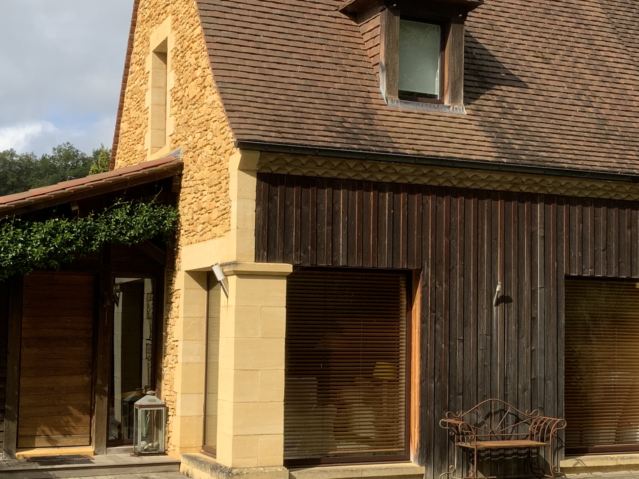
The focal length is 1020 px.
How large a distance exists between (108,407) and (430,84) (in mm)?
6128

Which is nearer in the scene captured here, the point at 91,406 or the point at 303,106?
the point at 303,106

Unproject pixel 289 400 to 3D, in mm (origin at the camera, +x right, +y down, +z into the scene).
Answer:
(-337, 1867, 11892)

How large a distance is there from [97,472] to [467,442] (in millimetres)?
4662

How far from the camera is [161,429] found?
13.8 meters

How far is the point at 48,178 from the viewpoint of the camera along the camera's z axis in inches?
2233

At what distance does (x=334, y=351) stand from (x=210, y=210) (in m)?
2.24

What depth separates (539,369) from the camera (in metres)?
12.3

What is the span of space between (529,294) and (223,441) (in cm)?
406

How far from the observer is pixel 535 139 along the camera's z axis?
1260 cm

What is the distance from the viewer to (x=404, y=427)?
1222 cm

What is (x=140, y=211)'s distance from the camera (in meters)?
13.3

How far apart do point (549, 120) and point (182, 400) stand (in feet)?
19.5

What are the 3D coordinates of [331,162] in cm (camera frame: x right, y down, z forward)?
(14, -87, 1154)

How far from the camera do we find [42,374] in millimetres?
13833

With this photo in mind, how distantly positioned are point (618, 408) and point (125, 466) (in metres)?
6.41

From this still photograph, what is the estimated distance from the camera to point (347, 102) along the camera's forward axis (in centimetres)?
1220

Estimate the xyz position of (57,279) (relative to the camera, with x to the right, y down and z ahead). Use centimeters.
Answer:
(-349, 54, 1407)

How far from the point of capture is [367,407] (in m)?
12.2

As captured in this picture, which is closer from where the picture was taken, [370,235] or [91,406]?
[370,235]
